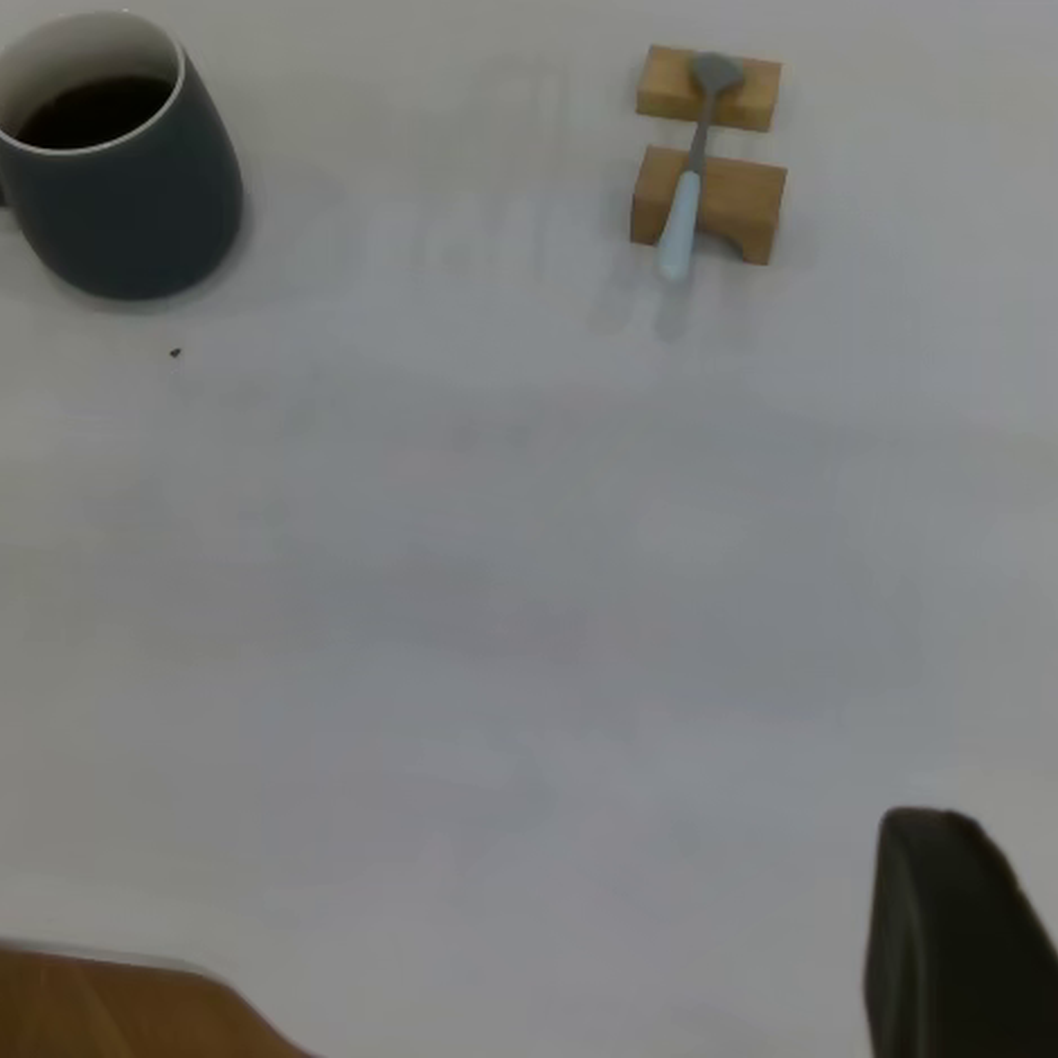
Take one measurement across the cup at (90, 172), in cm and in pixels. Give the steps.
True size ≈ 9.0 cm
Edges: (17, 219), (210, 97)
Size in pixels = √((210 - 17)² + (219 - 97)²) = 228 px
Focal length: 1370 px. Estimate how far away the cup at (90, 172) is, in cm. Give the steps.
Depth = focal length × true size / size in pixels = 1370 × 9.0 / 228 = 54.1 cm
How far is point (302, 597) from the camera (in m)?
0.507
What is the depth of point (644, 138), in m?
0.608
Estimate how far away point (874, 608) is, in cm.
49.9
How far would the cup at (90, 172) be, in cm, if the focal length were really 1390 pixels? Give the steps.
Depth = focal length × true size / size in pixels = 1390 × 9.0 / 228 = 54.9 cm
